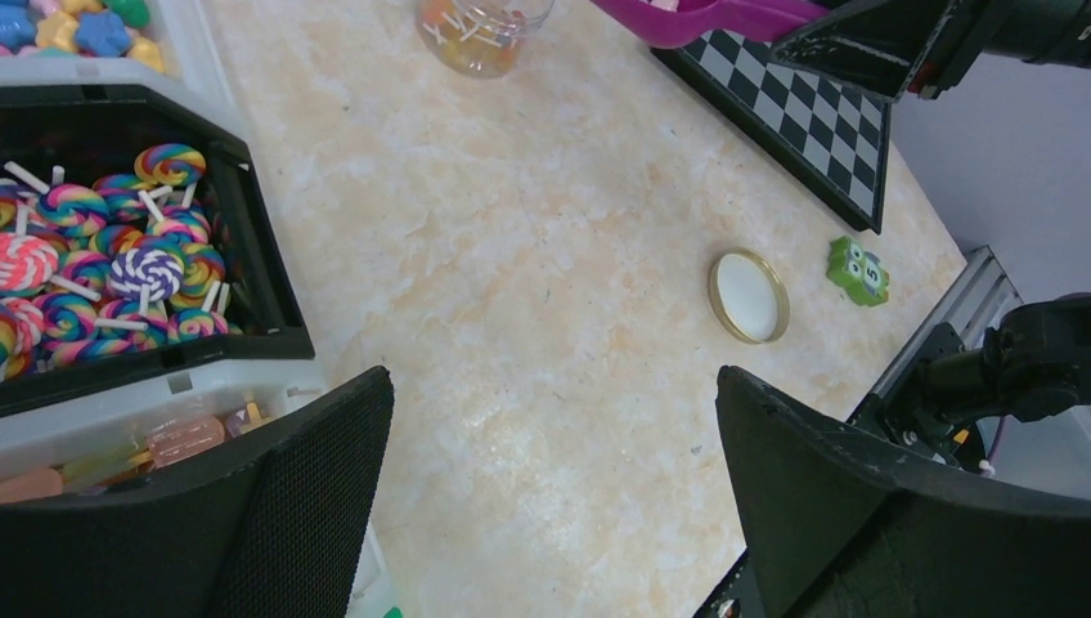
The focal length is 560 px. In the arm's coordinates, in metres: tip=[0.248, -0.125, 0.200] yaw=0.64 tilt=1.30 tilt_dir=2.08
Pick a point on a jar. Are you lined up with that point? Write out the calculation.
Jar: pixel (475, 31)
Going straight down, the gripper lands at: (402, 464)
Gap right in the image ≈ 0.009 m
Gap up in the image ≈ 0.286 m
Image right, in the arm's axes = (cos(yaw), sin(yaw)) = (cos(0.64), sin(0.64)) = (0.802, 0.597)
Image up, in the arm's axes = (-sin(yaw), cos(yaw)) = (-0.597, 0.802)
Move = gap right × image right + gap up × image up = 0.009 × (0.802, 0.597) + 0.286 × (-0.597, 0.802) = (-0.164, 0.235) m
Target = tip + move = (0.248, -0.125) + (-0.164, 0.235) = (0.084, 0.110) m
Length of the move = √((-0.164)² + 0.235²) = 0.287 m
Lined up (within 0.02 m)? 0.287 ≥ 0.02, so no
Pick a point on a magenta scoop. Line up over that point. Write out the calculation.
Magenta scoop: pixel (672, 26)
Going straight down, the gripper lands at: (402, 464)
Gap right in the image ≈ 0.108 m
Gap up in the image ≈ 0.252 m
Image right, in the arm's axes = (cos(yaw), sin(yaw)) = (cos(0.64), sin(0.64)) = (0.802, 0.597)
Image up, in the arm's axes = (-sin(yaw), cos(yaw)) = (-0.597, 0.802)
Move = gap right × image right + gap up × image up = 0.108 × (0.802, 0.597) + 0.252 × (-0.597, 0.802) = (-0.064, 0.267) m
Target = tip + move = (0.248, -0.125) + (-0.064, 0.267) = (0.184, 0.142) m
Length of the move = √((-0.064)² + 0.267²) = 0.275 m
Lined up already (within 0.02 m)? 0.275 ≥ 0.02, so no
